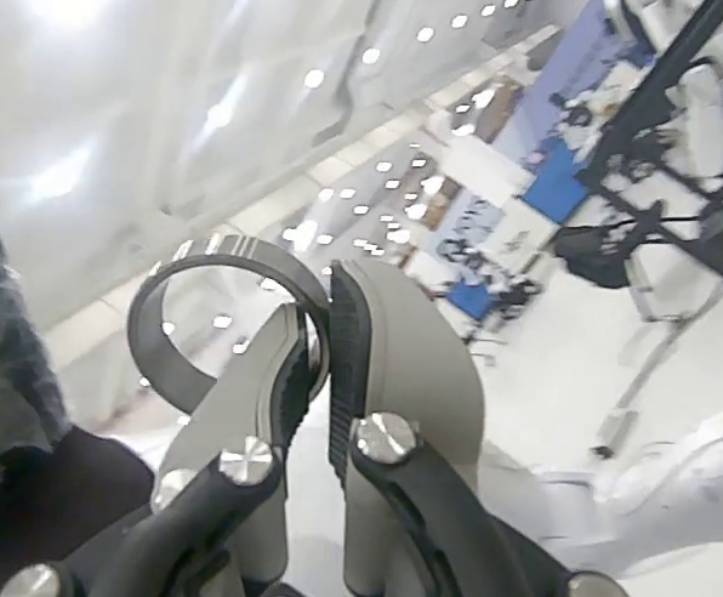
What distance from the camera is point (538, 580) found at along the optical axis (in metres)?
0.074

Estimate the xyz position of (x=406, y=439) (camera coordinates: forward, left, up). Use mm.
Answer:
(85, -7, -22)

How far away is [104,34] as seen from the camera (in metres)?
3.138

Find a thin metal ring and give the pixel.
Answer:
(186, 318)

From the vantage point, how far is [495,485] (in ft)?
1.786

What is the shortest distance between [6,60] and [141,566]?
3545 mm

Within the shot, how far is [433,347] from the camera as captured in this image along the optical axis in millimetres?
103

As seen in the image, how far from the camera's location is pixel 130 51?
131.61 inches

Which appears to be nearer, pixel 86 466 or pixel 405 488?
pixel 405 488

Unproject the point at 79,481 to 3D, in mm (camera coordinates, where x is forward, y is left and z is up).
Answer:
(319, 171, -110)

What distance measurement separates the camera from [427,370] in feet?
0.329

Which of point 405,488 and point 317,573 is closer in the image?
point 405,488

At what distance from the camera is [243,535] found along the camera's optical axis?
0.259 feet

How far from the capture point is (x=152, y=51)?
3468 mm

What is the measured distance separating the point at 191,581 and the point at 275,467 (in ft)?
0.062

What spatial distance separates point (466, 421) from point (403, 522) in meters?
0.025

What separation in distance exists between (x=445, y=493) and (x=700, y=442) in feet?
1.570
